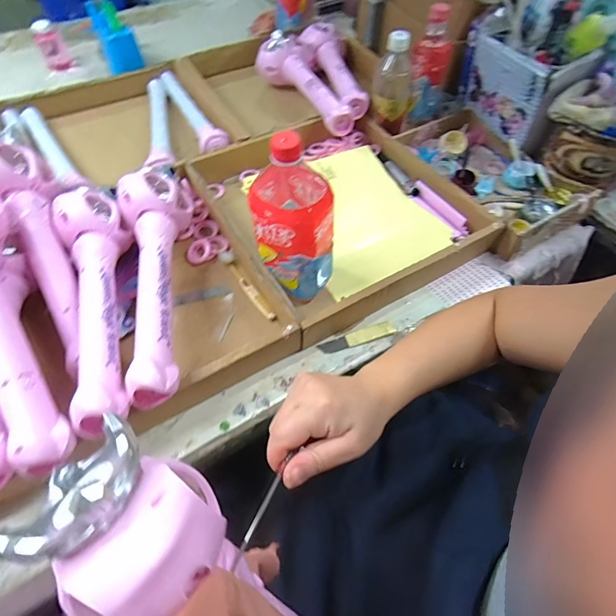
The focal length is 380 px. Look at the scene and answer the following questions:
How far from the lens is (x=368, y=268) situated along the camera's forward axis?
56.4 centimetres

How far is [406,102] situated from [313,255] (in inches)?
17.67

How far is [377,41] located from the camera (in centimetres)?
84.4

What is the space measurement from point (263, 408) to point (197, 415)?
77 millimetres

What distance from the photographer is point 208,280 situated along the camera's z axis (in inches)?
21.15

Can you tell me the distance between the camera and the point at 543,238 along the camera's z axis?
58.2 cm

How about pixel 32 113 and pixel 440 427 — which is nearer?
pixel 440 427

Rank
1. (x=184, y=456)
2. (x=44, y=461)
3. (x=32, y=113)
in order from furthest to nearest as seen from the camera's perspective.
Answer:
(x=32, y=113) → (x=184, y=456) → (x=44, y=461)

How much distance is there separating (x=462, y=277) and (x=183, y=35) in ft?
3.299

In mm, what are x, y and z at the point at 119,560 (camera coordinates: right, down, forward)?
(-90, 121, 180)

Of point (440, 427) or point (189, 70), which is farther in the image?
point (189, 70)

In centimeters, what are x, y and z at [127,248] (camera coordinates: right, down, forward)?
(-24.7, -8.1, 51.7)

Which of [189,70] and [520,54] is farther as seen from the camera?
[189,70]

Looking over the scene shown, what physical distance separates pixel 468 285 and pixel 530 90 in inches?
13.51

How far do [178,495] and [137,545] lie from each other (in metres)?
0.028

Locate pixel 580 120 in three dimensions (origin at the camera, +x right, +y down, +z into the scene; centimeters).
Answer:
(42.0, -28.8, 58.1)

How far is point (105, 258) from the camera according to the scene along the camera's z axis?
47.1cm

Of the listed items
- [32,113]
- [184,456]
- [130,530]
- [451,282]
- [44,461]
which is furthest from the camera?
[32,113]

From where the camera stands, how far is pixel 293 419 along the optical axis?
0.278 m

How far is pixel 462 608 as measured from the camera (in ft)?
0.801

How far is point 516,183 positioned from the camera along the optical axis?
66.5 centimetres

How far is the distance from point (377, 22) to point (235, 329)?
0.738 m

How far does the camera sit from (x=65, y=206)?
1.603 feet
